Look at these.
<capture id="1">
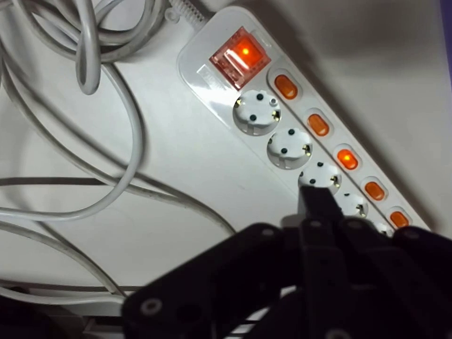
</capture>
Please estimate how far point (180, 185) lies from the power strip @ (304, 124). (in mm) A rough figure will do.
145
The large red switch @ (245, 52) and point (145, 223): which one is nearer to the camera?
large red switch @ (245, 52)
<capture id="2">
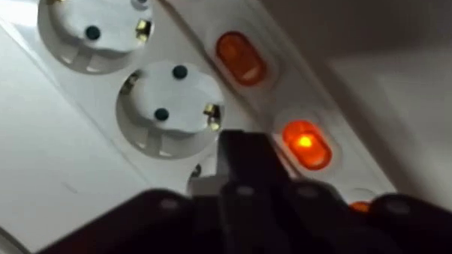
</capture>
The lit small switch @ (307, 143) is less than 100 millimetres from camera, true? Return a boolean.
False
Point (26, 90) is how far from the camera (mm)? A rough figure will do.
229
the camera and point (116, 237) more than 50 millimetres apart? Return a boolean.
True
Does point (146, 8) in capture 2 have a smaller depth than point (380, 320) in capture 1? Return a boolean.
False
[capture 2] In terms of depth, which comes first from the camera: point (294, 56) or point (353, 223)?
point (353, 223)
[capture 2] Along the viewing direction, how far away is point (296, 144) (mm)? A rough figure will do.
208
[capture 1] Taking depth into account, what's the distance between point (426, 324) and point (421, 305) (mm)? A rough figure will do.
6
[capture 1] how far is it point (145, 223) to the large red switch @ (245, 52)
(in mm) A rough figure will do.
217
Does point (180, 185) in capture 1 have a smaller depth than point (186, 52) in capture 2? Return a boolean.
False
